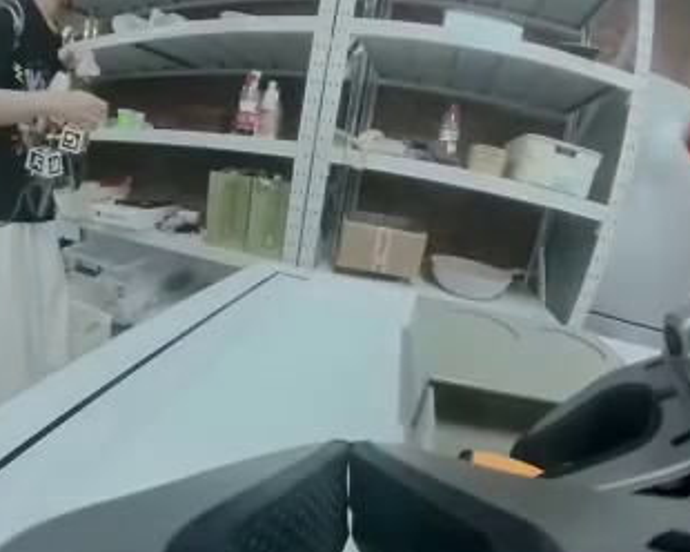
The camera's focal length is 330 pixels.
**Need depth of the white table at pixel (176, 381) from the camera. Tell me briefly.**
The white table at pixel (176, 381) sits 0.246 m from the camera.

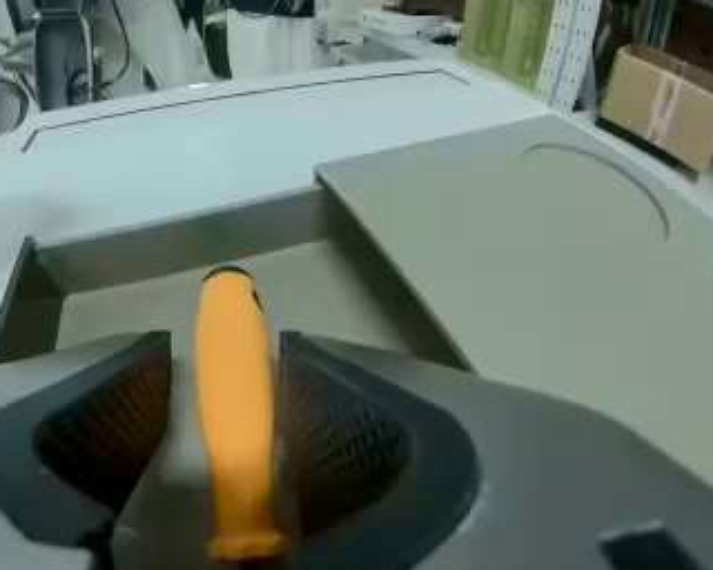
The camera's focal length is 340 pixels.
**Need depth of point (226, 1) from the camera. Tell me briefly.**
Point (226, 1) sits 0.815 m from the camera.

